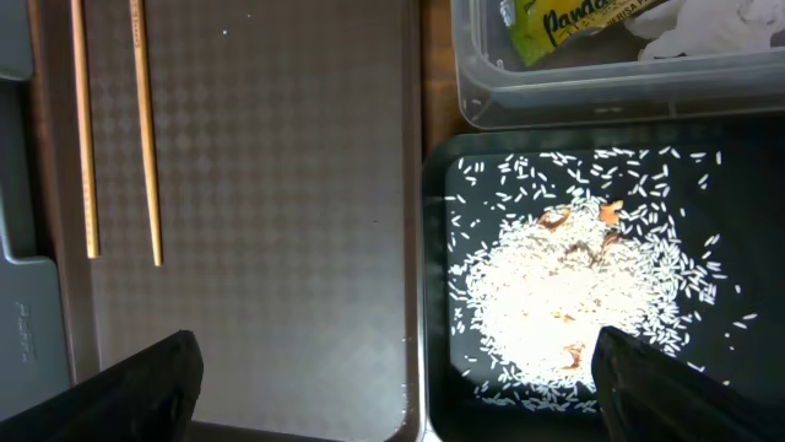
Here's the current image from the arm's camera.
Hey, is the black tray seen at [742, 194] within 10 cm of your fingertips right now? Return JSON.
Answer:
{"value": false}
